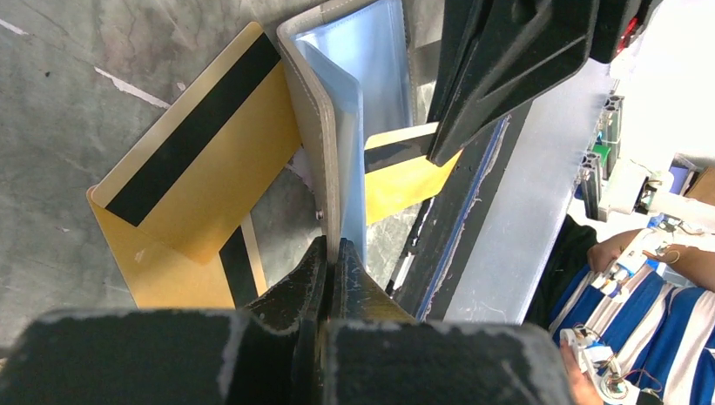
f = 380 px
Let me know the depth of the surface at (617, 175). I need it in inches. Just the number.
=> 36.0
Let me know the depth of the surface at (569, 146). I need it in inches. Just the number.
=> 23.1
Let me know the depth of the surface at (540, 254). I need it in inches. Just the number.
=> 25.9
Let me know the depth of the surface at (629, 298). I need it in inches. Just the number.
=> 33.9
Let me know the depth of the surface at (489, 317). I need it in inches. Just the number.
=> 20.6
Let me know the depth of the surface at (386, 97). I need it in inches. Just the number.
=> 7.8
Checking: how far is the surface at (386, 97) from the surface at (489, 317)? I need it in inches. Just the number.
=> 16.7
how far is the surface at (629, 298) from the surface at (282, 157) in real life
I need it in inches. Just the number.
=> 38.8
